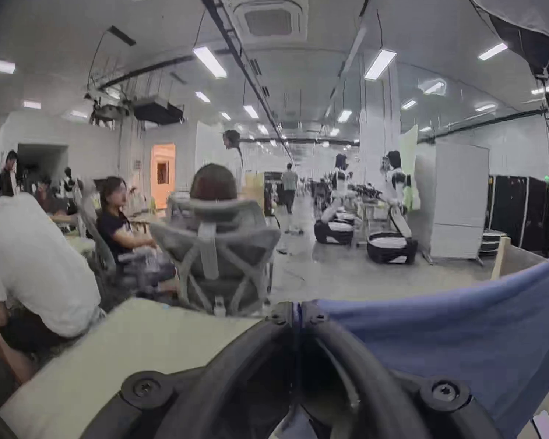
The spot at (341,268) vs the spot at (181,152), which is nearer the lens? The spot at (341,268).
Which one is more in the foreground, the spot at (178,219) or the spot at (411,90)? The spot at (178,219).
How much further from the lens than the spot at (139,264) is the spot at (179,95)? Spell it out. Four hundred fifty-seven centimetres.
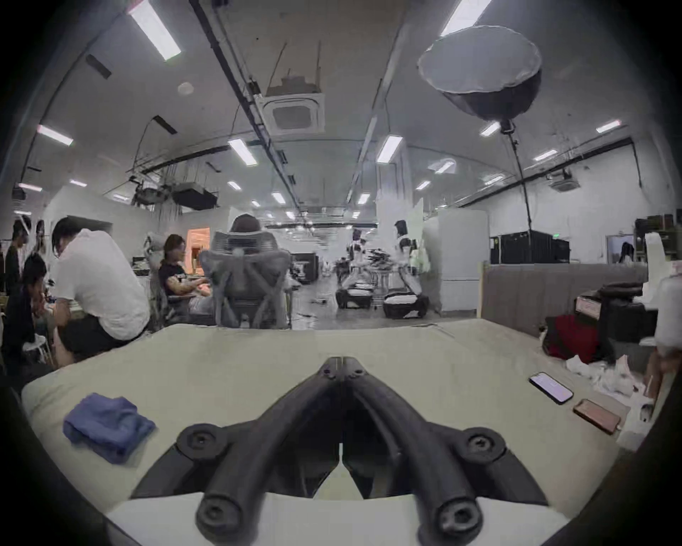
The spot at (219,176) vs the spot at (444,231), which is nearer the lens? The spot at (444,231).
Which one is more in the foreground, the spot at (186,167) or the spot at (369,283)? The spot at (369,283).
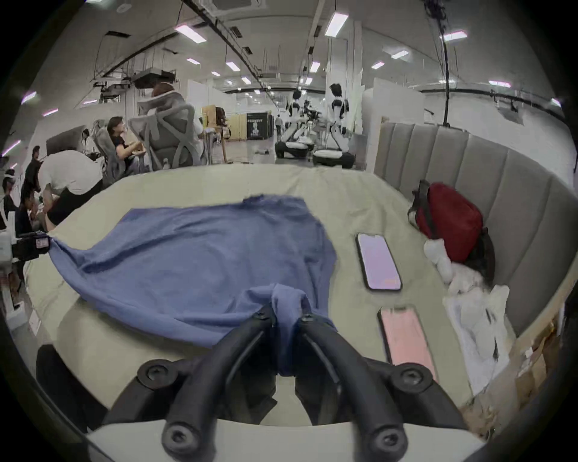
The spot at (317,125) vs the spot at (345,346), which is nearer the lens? The spot at (345,346).
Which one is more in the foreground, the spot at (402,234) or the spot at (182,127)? The spot at (402,234).
